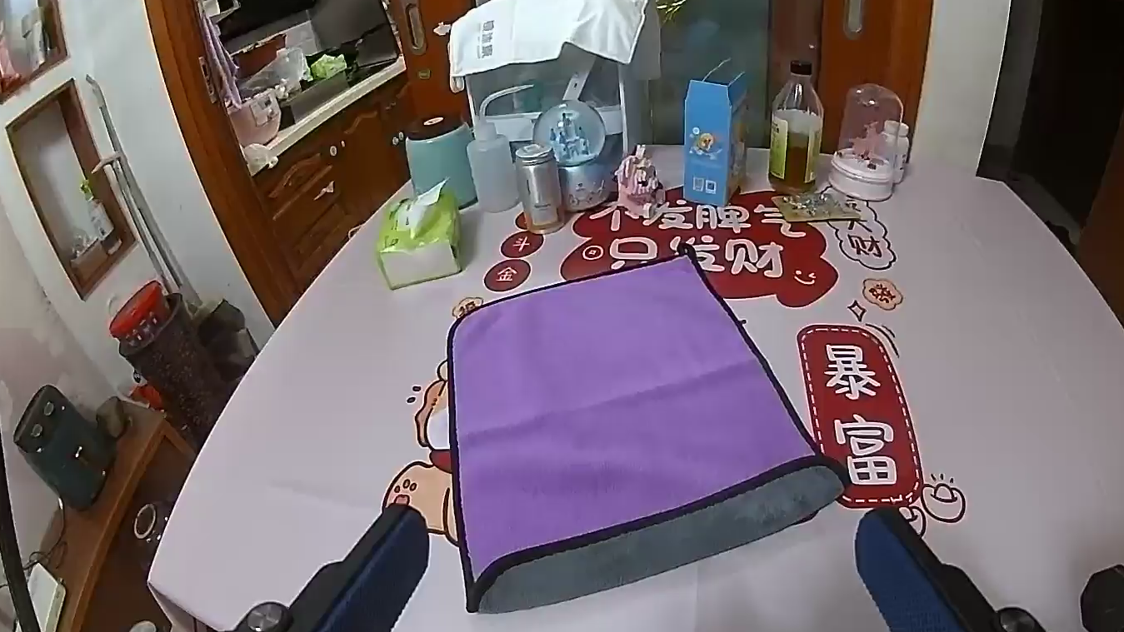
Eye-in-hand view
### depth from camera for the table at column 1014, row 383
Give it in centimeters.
~44.1 centimeters.

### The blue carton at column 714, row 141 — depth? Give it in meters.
~0.624 meters.

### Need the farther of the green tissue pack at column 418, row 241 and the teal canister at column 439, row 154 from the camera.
The teal canister.

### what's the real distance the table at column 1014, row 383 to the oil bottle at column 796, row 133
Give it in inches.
~17.2 inches.

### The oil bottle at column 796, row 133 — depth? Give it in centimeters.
~64.3 centimeters.

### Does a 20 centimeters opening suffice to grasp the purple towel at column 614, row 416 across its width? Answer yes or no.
No.

